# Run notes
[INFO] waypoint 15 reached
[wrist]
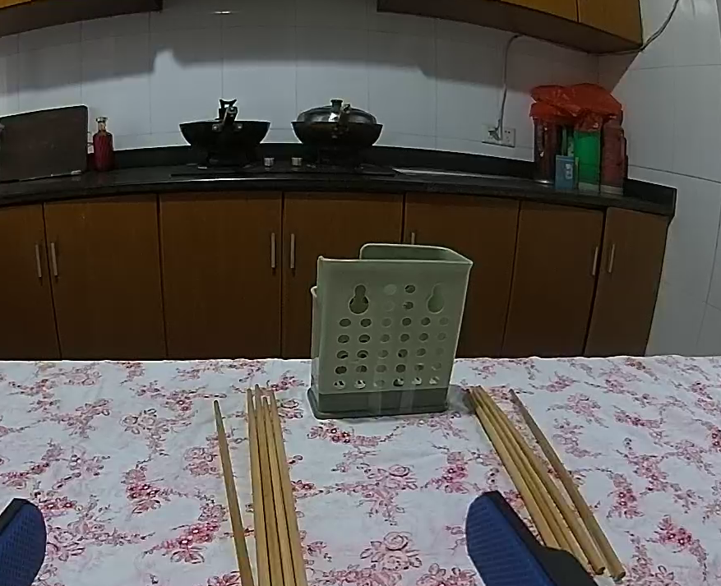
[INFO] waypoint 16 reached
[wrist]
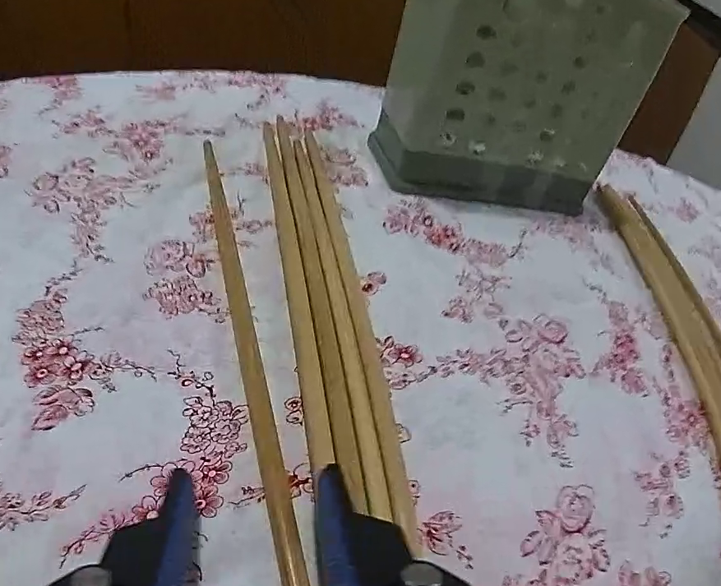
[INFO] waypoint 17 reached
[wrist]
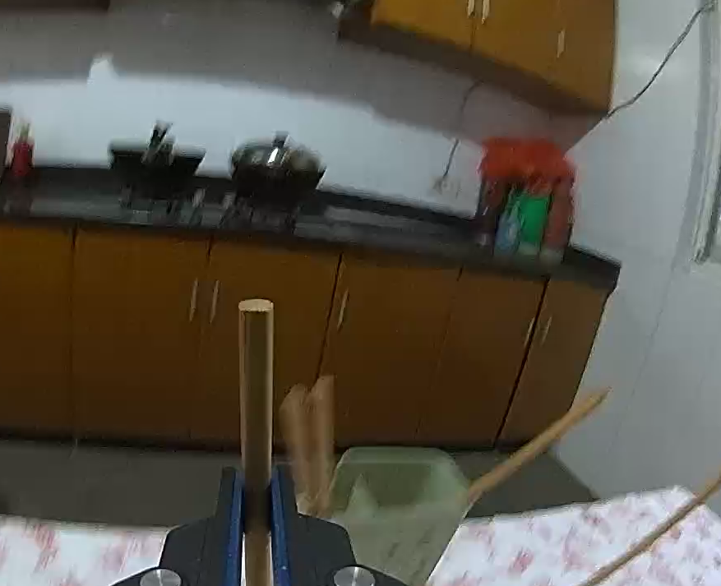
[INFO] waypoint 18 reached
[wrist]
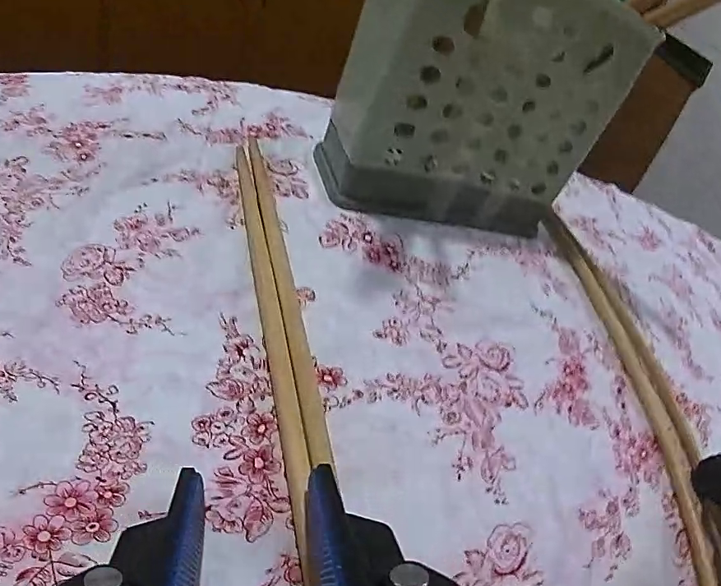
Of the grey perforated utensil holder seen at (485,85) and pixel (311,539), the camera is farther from the grey perforated utensil holder seen at (485,85).
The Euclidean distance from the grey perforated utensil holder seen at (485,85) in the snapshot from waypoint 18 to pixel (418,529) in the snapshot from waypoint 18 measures 0.18 metres.
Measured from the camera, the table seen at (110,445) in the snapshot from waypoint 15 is 0.36 metres away.
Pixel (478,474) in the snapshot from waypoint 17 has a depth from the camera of 1.80 metres.
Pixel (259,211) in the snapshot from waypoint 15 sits 1.52 metres from the camera.
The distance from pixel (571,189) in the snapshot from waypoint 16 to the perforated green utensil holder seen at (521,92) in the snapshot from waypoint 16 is 0.08 metres.
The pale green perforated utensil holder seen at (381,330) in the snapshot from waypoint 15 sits 0.43 metres from the camera.
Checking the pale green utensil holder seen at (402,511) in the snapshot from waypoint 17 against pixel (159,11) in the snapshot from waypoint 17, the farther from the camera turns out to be pixel (159,11) in the snapshot from waypoint 17.
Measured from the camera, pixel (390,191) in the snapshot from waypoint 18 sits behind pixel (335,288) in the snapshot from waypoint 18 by 0.04 metres.
